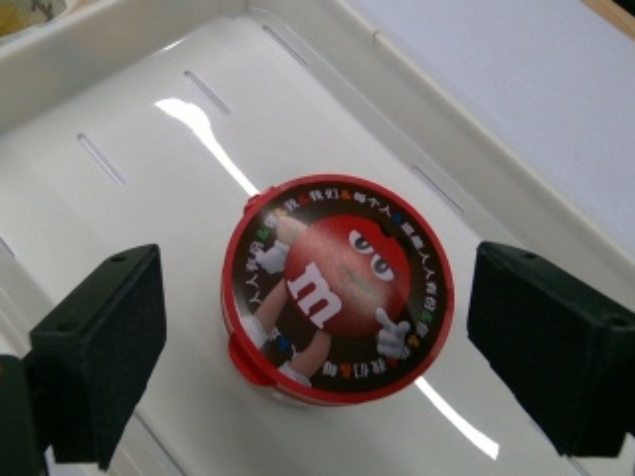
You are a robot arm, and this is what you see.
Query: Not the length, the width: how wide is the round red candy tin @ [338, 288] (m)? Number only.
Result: 0.063
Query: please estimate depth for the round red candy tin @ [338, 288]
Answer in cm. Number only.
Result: 11.4
